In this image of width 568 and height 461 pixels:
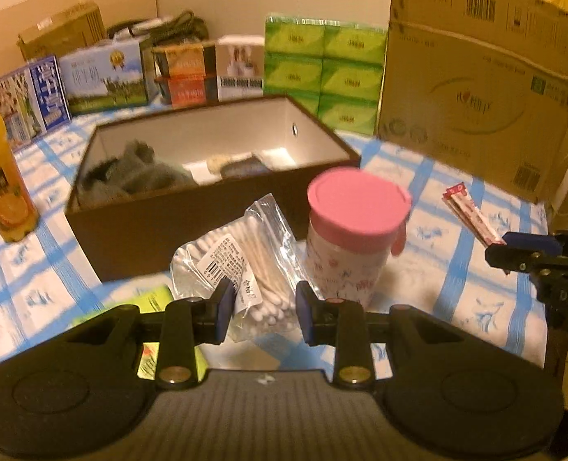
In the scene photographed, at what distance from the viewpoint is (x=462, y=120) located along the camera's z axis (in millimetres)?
501

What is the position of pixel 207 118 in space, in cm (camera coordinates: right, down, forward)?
(-13.0, -19.0, 48.8)

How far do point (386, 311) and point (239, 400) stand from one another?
31.1 centimetres

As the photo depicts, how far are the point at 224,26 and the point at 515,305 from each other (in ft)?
5.26

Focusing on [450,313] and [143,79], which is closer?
[450,313]

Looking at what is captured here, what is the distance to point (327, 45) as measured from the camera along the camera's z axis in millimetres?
557

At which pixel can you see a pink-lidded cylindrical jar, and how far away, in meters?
[356,236], 0.241 meters

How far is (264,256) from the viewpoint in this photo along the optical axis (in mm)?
175

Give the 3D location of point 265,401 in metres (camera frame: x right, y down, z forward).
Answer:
(-0.003, 0.034, 0.055)

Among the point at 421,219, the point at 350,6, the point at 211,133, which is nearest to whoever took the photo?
the point at 421,219

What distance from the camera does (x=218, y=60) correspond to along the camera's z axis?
2.149 feet

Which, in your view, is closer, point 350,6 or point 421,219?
point 421,219

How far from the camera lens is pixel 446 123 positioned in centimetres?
52.9

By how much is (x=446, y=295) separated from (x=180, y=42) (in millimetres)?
1438

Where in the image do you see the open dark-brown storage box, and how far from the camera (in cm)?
[200,207], 30.9 cm

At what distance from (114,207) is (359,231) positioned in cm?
23.1

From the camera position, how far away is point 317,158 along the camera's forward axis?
1.516 ft

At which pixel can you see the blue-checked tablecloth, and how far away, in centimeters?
[458,281], 36.1 centimeters

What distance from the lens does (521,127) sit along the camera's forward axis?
0.42m

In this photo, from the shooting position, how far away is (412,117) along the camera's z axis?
1.871 feet
